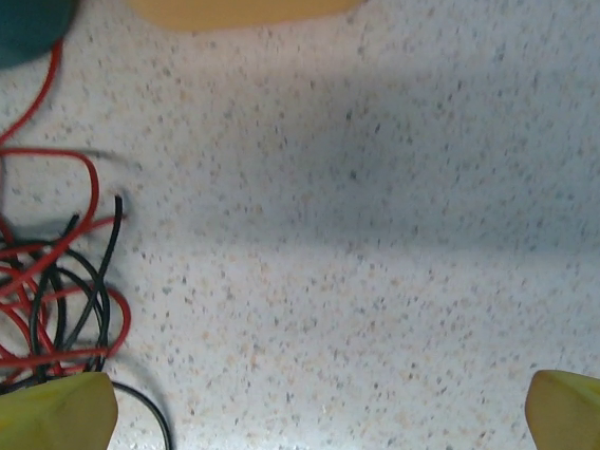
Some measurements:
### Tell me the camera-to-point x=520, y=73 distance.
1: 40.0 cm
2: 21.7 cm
2

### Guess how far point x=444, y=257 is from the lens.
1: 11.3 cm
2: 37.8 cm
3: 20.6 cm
3

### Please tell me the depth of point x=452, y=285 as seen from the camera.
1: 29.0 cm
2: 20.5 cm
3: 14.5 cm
2

